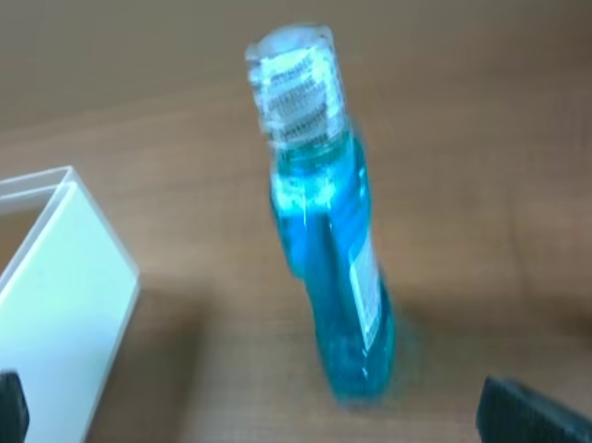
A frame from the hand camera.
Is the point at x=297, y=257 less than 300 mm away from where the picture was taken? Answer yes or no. Yes.
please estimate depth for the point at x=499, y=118 Approximately 431 mm.
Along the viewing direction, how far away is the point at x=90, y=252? Approximately 295 mm.
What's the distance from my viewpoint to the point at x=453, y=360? Approximately 257 mm.
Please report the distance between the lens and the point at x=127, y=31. Approximately 561 mm.
